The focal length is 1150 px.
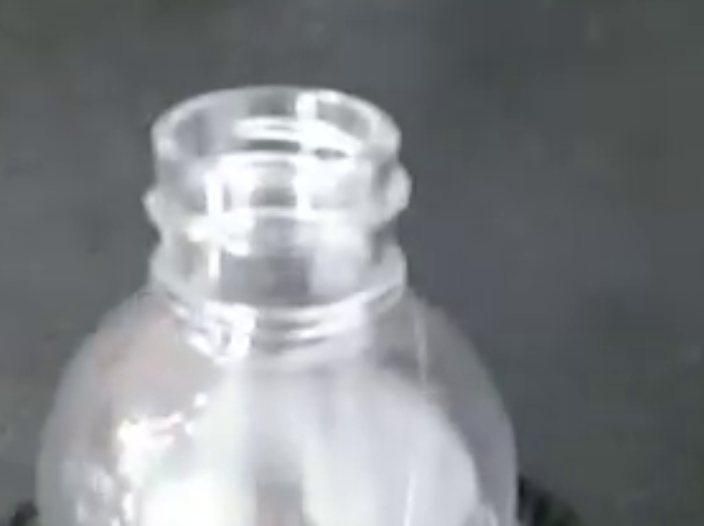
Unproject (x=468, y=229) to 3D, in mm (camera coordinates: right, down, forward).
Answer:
(17, -5, 173)

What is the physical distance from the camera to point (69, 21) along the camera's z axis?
0.16 metres

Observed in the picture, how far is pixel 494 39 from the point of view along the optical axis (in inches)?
6.48

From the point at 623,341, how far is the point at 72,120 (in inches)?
3.51

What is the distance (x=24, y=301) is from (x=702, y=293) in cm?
10.4

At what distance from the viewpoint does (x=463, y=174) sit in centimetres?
17.1

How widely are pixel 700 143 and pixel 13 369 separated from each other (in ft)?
0.36

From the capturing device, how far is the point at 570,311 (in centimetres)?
17.7

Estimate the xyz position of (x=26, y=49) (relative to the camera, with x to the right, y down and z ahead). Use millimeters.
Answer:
(-46, -30, 165)

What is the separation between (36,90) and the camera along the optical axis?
0.546 ft

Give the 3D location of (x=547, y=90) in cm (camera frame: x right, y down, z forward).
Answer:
(2.8, -2.4, 16.7)

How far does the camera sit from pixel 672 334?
17.9cm

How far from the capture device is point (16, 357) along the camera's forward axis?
0.589ft

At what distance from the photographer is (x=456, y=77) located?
166 millimetres

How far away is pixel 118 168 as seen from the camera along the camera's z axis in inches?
6.69
